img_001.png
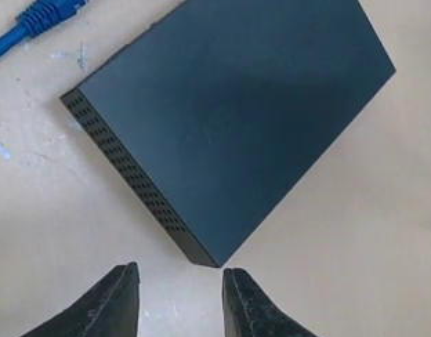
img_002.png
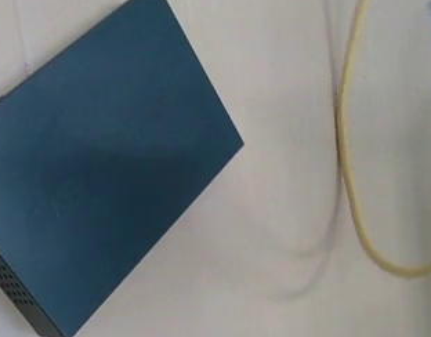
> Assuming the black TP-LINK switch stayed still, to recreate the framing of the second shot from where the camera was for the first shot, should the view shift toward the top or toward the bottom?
toward the top
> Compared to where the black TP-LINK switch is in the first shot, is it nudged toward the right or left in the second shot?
left
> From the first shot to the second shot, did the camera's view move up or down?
up
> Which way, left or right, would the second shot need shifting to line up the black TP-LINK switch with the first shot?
right
